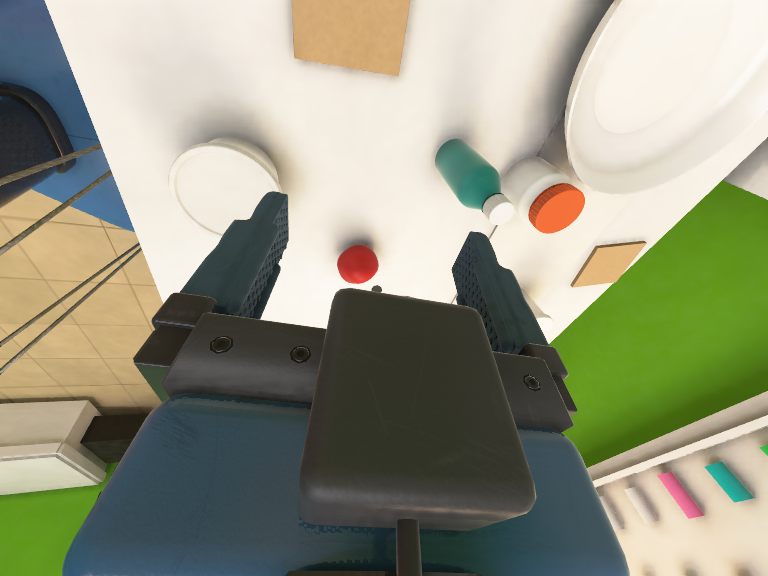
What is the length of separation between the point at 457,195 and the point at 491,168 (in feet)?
0.132

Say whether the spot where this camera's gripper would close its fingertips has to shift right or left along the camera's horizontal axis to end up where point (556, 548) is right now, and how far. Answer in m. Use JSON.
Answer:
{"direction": "right", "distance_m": 0.034}

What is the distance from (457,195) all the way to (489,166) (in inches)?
1.57

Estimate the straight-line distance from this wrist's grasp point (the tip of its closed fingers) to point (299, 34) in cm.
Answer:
22.8

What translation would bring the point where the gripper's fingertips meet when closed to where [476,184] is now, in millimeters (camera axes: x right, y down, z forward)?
(93, -72, 122)

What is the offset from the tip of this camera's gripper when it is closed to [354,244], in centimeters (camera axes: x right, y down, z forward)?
(-4.1, -3.6, 27.1)

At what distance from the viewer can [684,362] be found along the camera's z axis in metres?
0.875

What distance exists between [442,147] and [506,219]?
0.135 meters

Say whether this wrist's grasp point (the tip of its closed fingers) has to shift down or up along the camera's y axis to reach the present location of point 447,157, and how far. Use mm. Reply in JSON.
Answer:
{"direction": "up", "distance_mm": 119}

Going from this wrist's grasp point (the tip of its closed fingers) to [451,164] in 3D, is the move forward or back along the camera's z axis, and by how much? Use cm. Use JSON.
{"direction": "forward", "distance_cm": 15.6}

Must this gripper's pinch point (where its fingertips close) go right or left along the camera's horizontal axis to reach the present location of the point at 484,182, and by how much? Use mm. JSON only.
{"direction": "right", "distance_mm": 100}

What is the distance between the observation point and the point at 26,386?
1656 mm

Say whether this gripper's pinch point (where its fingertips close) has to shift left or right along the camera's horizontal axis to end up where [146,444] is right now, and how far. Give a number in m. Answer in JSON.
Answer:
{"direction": "left", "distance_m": 0.038}

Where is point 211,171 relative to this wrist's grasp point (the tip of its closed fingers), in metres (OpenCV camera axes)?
(-0.161, -0.082, 0.115)

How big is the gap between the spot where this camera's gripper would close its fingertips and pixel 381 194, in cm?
24.2

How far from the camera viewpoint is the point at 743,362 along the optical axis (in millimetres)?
760

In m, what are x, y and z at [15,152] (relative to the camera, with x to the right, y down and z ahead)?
(-0.718, -0.264, 0.554)

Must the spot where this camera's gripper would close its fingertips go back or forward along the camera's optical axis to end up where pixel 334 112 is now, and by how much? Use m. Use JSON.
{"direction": "forward", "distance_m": 0.148}

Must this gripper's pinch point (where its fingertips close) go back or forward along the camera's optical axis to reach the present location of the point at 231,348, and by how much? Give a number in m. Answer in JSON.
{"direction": "back", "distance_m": 0.091}

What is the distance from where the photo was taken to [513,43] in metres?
0.287
